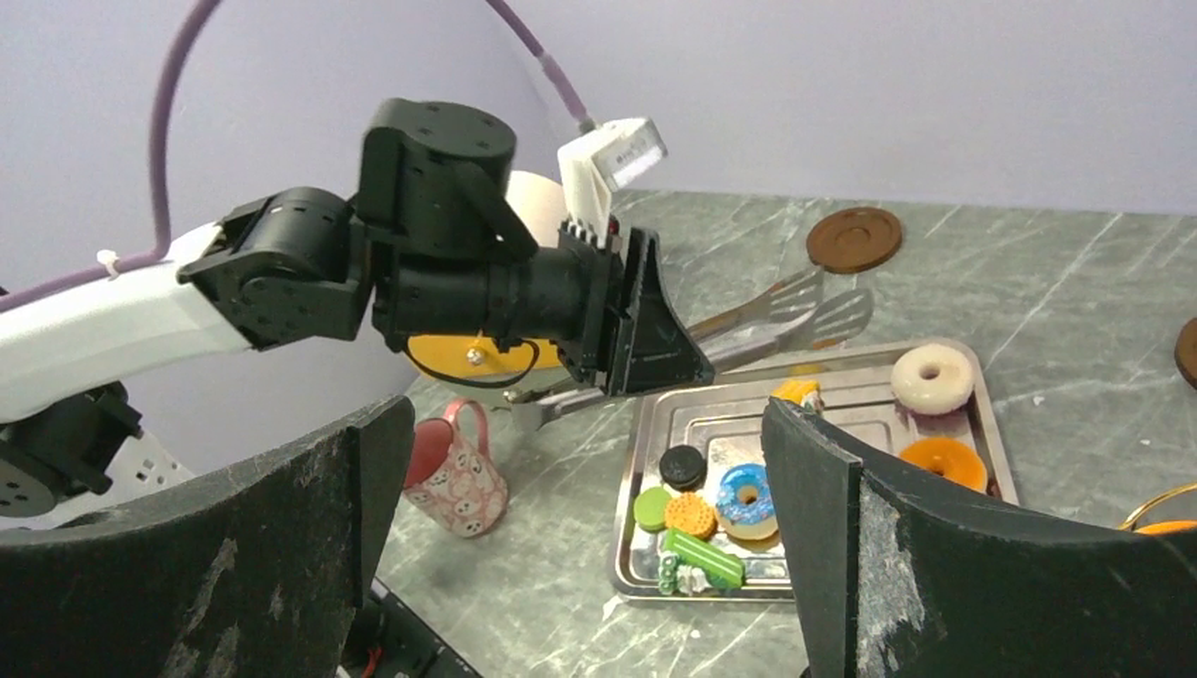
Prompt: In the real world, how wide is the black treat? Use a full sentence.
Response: The real-world width of the black treat is close to 4.7 cm.

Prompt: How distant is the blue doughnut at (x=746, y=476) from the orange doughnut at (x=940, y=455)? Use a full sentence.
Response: In the real scene, the orange doughnut at (x=940, y=455) and the blue doughnut at (x=746, y=476) are separated by 16.3 cm, point to point.

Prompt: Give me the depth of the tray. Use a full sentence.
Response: Looking through the camera, the tray is about 66.9 cm away.

